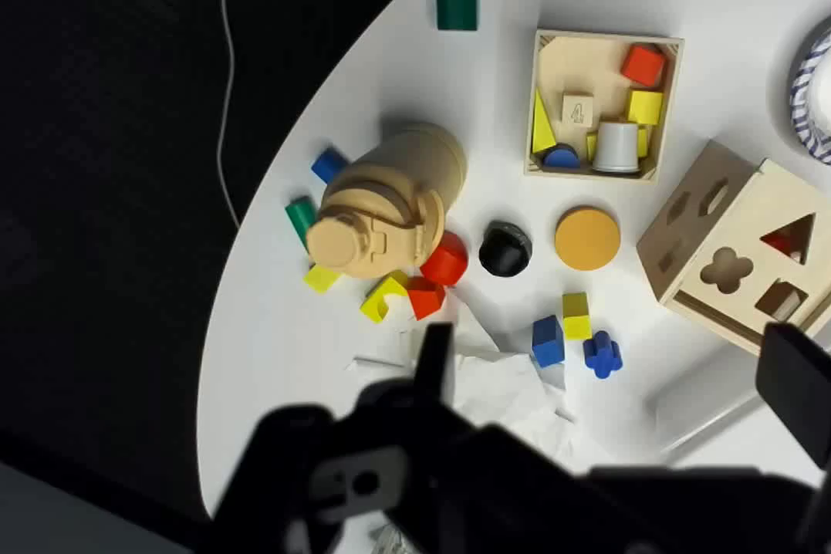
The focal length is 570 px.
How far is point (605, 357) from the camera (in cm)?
66.2
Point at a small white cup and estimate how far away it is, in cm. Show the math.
Location: (615, 159)
Opposite edges: (615, 122), (615, 172)
Apparent size = 172 - 122 = 50 px
Real size: about 4.8 cm
Depth = focal length * real size / apparent size = 570 * 4.8 / 50 = 54.7 cm
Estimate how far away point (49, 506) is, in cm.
186.2
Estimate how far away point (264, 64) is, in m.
1.350
